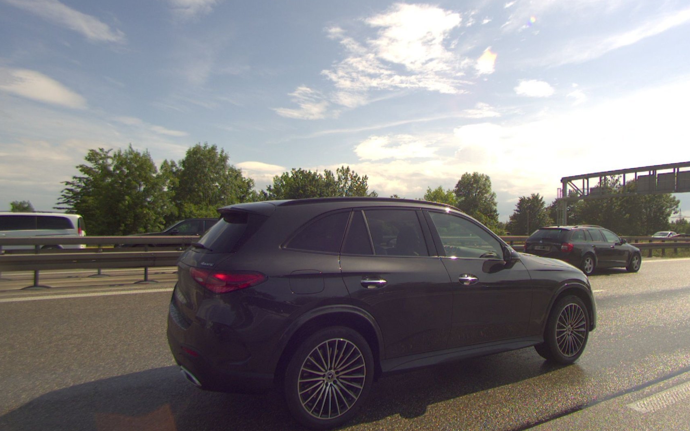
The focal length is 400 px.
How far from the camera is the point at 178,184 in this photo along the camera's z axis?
37477mm

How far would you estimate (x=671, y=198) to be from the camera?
209ft

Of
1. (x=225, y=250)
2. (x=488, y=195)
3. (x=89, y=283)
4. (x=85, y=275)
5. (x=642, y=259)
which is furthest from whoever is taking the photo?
(x=488, y=195)

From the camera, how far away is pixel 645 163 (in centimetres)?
4292

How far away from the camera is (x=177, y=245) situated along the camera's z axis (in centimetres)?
260

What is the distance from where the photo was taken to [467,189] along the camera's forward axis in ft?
166

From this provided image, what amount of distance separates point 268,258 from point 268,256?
13 centimetres

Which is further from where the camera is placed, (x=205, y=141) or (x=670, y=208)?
(x=670, y=208)

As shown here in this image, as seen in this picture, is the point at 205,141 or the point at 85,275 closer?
the point at 85,275

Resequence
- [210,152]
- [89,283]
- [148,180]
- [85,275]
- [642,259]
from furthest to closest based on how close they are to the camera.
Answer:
[210,152] > [148,180] > [642,259] > [85,275] > [89,283]

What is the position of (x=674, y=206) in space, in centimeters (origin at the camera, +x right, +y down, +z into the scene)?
(5805, -149, 6951)

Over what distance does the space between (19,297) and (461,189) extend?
160ft

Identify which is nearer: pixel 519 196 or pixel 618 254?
pixel 618 254

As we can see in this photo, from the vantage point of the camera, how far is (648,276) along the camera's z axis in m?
11.0

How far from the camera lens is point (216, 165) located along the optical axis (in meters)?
39.6

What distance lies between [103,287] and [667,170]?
5193cm

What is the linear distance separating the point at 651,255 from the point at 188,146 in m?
37.3

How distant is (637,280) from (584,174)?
148 ft

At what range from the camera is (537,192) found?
6635cm

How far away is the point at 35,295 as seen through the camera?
7.17 metres

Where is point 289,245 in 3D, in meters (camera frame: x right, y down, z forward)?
(-0.39, 0.21, 2.85)

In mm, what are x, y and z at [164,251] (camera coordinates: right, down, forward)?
(-1167, 224, 2605)

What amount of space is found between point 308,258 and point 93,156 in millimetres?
43662
